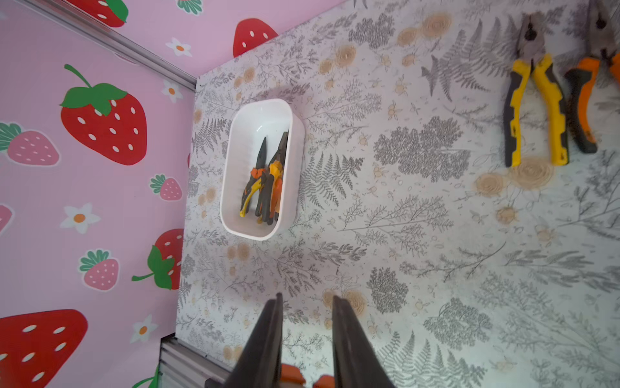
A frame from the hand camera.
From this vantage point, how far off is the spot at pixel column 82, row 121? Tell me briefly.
That's 513 millimetres.

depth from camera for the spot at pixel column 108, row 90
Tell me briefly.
554 millimetres or so.

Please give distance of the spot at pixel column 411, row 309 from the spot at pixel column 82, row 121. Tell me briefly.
773 millimetres or so.

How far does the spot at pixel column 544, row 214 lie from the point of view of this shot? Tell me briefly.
Close to 256 millimetres.

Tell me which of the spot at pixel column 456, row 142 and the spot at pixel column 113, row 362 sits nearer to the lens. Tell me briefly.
The spot at pixel column 456, row 142 is nearer the lens.

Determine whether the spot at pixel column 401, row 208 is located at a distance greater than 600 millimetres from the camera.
no

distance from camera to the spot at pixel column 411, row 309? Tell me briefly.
The spot at pixel column 411, row 309 sits about 313 millimetres away.

